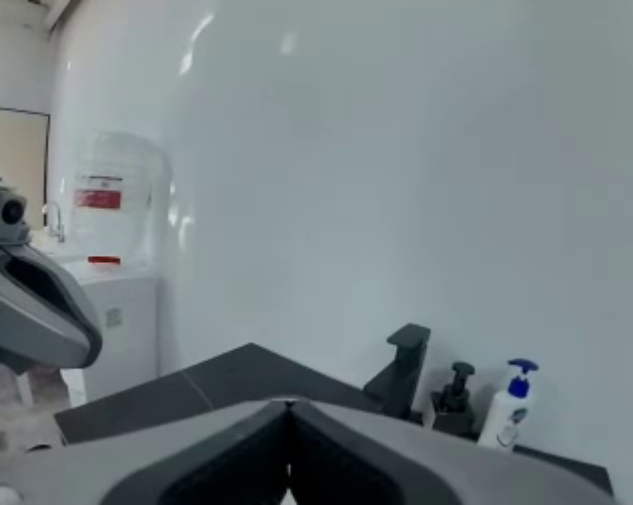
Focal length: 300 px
The distance from the camera to the spot at (541, 365) is 42.5 cm.
The spot at (329, 89) and the spot at (541, 365) are 65.6 cm apart.
The spot at (171, 353) sits 96.1 cm from the camera.
A straight line from the spot at (171, 353) to the spot at (263, 139) would be 78.4 cm long.
Judging by eye, the spot at (329, 89) is 59.9 cm from the camera.
The distance between the lens and the spot at (211, 369) is 59.7 cm.
Relative to the camera, the spot at (301, 339) sits at a depth of 67.1 cm.
The Euclidean distance from the spot at (27, 143) to the spot at (301, 339) measures 303.5 cm.
